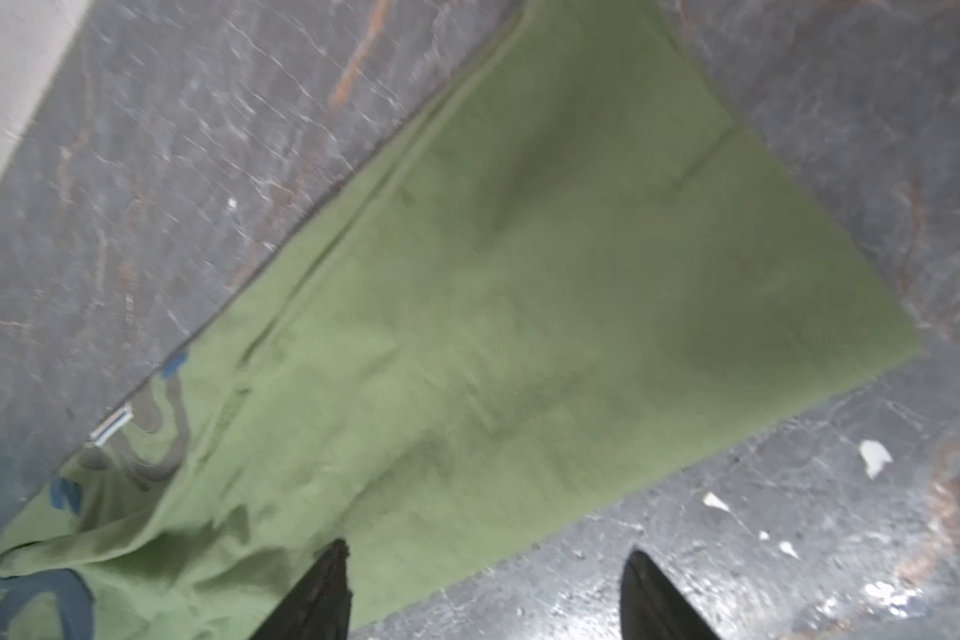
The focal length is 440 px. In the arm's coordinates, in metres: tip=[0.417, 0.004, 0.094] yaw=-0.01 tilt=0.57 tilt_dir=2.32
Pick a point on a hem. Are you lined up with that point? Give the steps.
Hem: pixel (760, 171)
Spot straight below the gripper: (581, 447)
Offset right in the picture ≈ 0.056 m
Offset up in the picture ≈ 0.092 m
Picture right, in the arm's axes = (cos(yaw), sin(yaw)) = (cos(-0.01), sin(-0.01)) = (1.000, -0.010)
Picture up, in the arm's axes = (-sin(yaw), cos(yaw)) = (0.010, 1.000)
Move = offset right × picture right + offset up × picture up = 0.056 × (1.000, -0.010) + 0.092 × (0.010, 1.000) = (0.057, 0.091) m
New position = tip + move = (0.417, 0.004) + (0.057, 0.091) = (0.474, 0.095) m
Length of the move = √(0.057² + 0.091²) = 0.107 m
Lined up (within 0.02 m)? 0.107 ≥ 0.02, so no
